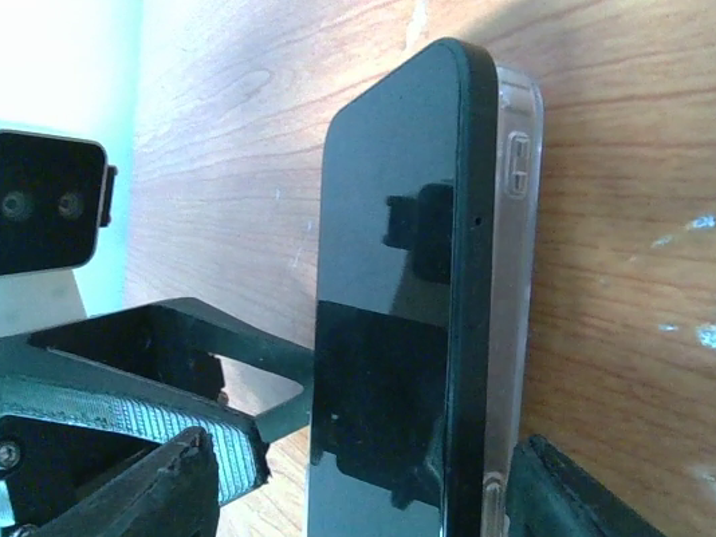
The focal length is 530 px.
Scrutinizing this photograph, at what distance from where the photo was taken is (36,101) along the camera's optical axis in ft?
1.680

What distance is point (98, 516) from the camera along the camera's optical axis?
0.063 meters

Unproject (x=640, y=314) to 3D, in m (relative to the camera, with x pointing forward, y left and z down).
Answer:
(0.090, -0.049, 0.008)

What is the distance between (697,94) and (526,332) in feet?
0.160

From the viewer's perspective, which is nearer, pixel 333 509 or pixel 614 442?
pixel 614 442

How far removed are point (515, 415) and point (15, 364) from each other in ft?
0.384

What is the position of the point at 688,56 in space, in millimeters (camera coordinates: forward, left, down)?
(85, -54, -35)

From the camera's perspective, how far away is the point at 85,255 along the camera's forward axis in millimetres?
177

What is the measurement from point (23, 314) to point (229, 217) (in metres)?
0.111

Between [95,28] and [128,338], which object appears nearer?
[128,338]

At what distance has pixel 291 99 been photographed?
210 millimetres

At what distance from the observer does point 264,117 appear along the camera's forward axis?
0.759 ft

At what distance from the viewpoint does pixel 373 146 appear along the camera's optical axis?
118 millimetres

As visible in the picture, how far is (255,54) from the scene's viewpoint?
24.4 centimetres

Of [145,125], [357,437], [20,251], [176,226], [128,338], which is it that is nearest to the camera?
[357,437]

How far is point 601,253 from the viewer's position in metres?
0.097

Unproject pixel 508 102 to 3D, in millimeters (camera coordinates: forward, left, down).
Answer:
(92, -26, -29)

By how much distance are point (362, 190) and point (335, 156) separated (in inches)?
0.80

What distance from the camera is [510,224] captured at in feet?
0.307

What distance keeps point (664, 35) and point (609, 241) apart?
0.036 meters

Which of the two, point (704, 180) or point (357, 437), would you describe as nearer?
point (704, 180)

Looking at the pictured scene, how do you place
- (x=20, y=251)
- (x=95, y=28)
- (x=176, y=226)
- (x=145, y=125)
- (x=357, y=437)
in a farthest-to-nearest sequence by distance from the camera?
(x=95, y=28)
(x=145, y=125)
(x=176, y=226)
(x=20, y=251)
(x=357, y=437)

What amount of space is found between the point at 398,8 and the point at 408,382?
0.360 feet
